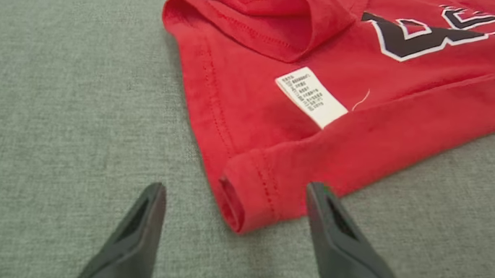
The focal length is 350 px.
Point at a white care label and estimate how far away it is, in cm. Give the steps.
Position in the image: (300, 84)
Edges: (290, 73), (332, 120)
Size in pixels = sqrt((332 - 290)^2 + (120 - 73)^2) = 63 px
Physical size ≈ 3.1 cm
Depth = focal length * physical size / size in pixels = 350 * 3.1 / 63 = 17.2 cm
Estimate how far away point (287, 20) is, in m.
0.232
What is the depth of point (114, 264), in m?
0.077
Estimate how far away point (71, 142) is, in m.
0.160
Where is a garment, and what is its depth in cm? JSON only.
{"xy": [441, 61], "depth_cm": 23.2}
